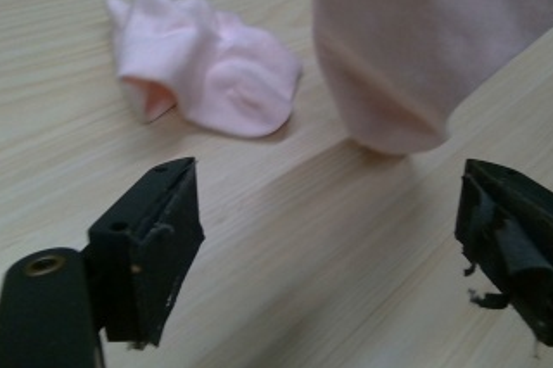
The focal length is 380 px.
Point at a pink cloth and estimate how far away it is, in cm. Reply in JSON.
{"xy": [203, 63], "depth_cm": 19.0}
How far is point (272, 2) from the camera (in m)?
0.27
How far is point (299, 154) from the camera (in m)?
0.19
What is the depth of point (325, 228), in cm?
16.6
